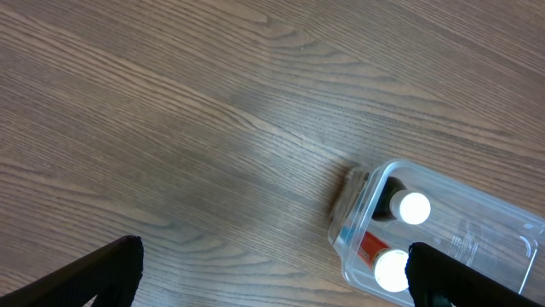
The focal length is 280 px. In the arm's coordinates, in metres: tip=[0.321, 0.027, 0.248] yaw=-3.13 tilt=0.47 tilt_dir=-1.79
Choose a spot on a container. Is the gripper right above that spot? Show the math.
Container: pixel (478, 228)
Spot straight below the gripper: (249, 180)
Offset right in the picture ≈ 0.318 m
Offset up in the picture ≈ -0.067 m
Picture right, in the arm's axes = (cos(yaw), sin(yaw)) = (cos(-3.13), sin(-3.13)) = (-1.000, -0.012)
Picture up, in the arm's axes = (-sin(yaw), cos(yaw)) = (0.012, -1.000)
Move = offset right × picture right + offset up × picture up = 0.318 × (-1.000, -0.012) + (-0.067) × (0.012, -1.000) = (-0.319, 0.063) m
Target = tip + move = (0.321, 0.027) + (-0.319, 0.063) = (0.002, 0.090) m
Distance to move = √((-0.319)² + 0.063²) = 0.325 m
Lined up (within 0.02 m)? 0.325 ≥ 0.02, so no
